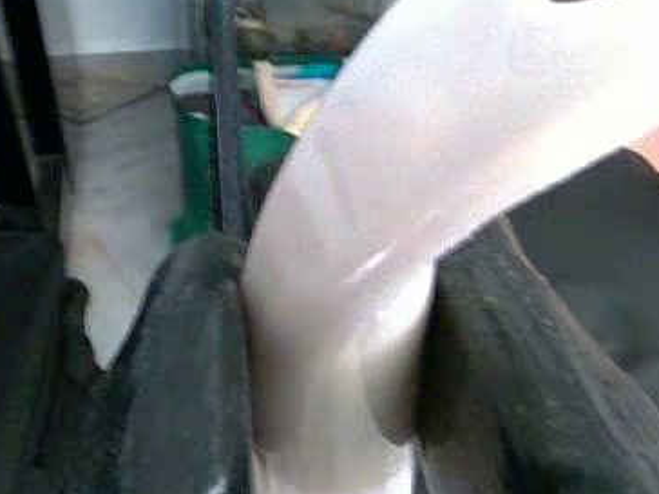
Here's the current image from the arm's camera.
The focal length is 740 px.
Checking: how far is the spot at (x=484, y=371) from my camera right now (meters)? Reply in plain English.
The range from the camera to the spot at (x=484, y=371) is 0.064 m.
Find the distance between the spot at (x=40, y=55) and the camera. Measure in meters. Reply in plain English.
Measured from the camera, the spot at (x=40, y=55) is 0.965 m away.
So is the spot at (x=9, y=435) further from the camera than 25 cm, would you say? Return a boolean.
true
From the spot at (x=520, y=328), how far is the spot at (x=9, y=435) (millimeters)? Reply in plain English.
distance from the spot at (x=520, y=328) to the spot at (x=9, y=435) is roughly 654 mm
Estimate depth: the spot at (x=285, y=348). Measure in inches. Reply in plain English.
The camera sees the spot at (x=285, y=348) at a depth of 2.8 in.
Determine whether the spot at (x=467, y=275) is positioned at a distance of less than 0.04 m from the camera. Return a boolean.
false
